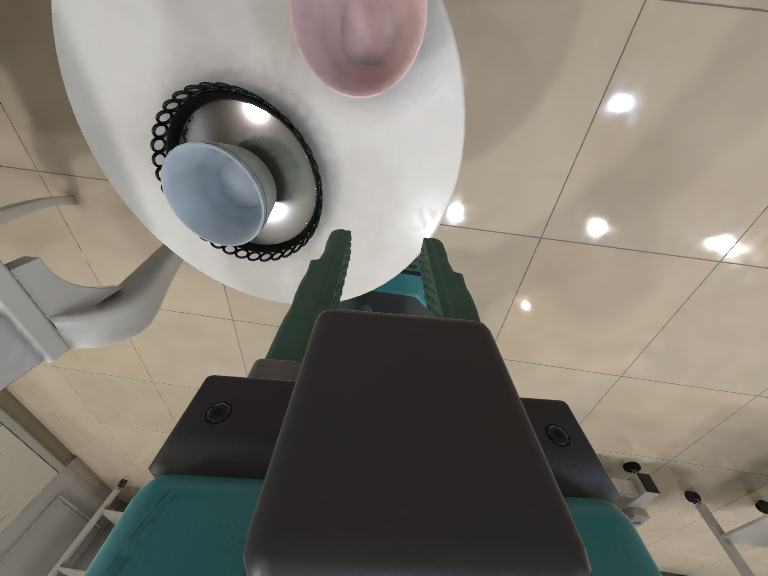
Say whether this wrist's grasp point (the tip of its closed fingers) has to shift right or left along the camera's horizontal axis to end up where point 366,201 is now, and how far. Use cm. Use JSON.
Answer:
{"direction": "left", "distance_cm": 2.4}

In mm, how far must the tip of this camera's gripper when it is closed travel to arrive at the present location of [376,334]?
125

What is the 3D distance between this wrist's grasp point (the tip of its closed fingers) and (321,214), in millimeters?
251

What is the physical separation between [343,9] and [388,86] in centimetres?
10.0

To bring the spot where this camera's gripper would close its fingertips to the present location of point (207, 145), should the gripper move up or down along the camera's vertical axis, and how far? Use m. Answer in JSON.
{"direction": "up", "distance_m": 0.113}

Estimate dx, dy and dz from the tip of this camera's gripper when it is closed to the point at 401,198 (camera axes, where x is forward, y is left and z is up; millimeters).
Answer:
(201, -21, 91)

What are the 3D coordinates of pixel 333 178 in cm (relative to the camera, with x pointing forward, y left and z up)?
(36.3, 6.3, 13.8)

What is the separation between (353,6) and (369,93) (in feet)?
0.309

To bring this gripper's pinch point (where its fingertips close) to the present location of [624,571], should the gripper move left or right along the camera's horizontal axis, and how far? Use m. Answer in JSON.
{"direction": "right", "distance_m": 0.033}

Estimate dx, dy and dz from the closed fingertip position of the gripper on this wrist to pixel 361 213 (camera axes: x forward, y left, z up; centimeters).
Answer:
(21.7, 3.1, 7.6)

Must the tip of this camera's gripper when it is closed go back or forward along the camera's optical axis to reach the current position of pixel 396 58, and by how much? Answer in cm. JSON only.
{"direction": "forward", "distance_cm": 11.3}

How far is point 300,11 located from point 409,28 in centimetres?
9.6

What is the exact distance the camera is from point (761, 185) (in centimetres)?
70.1

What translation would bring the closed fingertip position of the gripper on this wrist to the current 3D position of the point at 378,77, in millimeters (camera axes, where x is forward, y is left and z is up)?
(119, 7, 185)

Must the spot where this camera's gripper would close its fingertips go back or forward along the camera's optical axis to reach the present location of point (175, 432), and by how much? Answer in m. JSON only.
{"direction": "back", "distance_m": 0.115}

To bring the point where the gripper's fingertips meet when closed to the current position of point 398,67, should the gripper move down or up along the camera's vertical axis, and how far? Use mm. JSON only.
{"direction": "up", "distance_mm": 184}

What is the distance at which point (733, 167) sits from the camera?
68.7 centimetres

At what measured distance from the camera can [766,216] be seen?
2.422ft

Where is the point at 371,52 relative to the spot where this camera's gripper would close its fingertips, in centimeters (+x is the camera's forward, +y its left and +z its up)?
(12.1, 1.4, 21.1)

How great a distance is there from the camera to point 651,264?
839 millimetres
